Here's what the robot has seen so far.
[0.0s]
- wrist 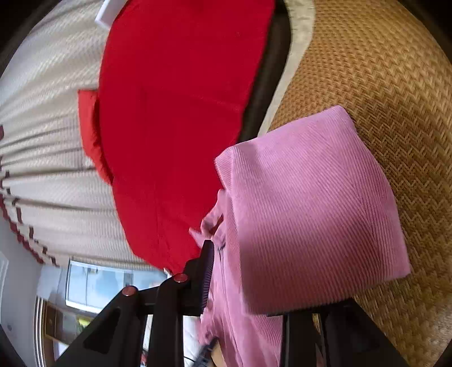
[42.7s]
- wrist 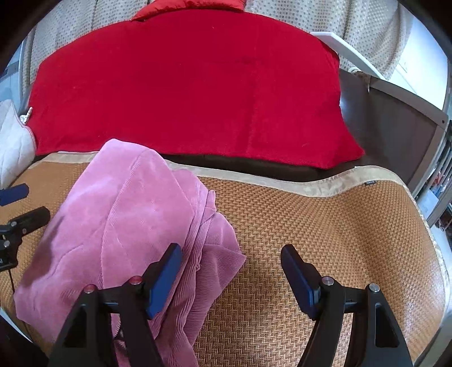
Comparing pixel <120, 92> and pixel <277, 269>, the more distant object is pixel <120, 92>.
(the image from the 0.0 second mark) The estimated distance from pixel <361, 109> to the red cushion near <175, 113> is 0.355 m.
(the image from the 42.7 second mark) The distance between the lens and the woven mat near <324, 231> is 0.287 m.
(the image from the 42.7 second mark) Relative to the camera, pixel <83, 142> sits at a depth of 0.333 m.
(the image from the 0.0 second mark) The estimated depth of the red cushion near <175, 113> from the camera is 0.343 m.
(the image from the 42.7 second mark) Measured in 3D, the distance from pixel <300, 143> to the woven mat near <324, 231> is 0.240 m.
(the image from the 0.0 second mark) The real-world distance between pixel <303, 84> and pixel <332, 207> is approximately 0.162 m.
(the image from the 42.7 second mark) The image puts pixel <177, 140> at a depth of 0.366 m.
